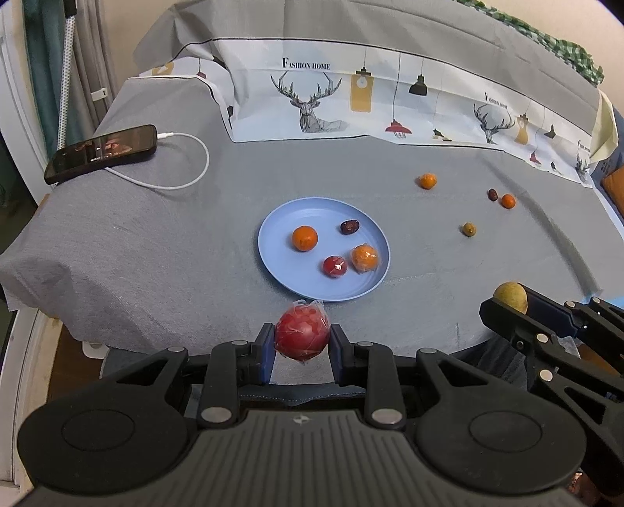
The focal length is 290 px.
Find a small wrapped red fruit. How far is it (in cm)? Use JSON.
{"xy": [334, 266], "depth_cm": 40.4}
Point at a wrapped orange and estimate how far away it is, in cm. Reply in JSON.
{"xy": [365, 257], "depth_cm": 41.0}
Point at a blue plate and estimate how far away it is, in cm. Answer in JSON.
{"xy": [281, 218], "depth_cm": 46.2}
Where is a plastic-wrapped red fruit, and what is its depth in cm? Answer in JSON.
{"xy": [302, 332], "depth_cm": 13.1}
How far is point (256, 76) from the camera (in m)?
0.608
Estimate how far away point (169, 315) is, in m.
0.257
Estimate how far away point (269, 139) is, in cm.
63.1
